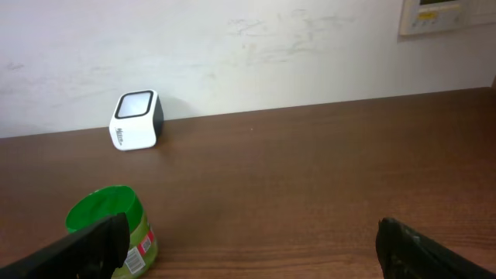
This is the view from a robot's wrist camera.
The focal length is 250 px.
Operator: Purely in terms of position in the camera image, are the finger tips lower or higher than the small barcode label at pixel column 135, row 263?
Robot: higher
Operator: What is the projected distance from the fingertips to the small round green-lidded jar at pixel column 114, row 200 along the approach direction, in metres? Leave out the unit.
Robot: 0.135
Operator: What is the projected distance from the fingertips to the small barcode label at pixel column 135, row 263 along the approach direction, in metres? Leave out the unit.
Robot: 0.106
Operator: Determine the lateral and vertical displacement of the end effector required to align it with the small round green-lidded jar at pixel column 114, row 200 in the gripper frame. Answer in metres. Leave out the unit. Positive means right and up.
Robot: [-0.136, -0.094]
